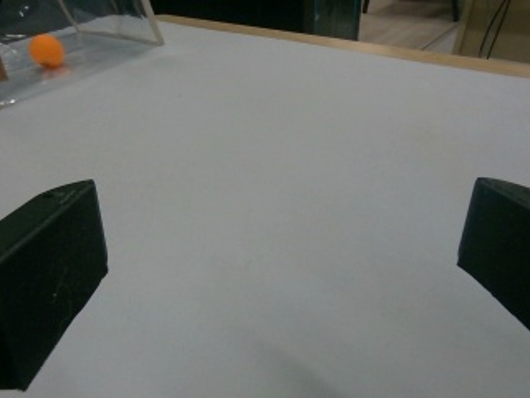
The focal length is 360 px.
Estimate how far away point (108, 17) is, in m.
0.57
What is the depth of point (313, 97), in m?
0.35
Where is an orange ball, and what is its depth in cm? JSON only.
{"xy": [45, 48], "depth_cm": 46.9}
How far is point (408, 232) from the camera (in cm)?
20.4
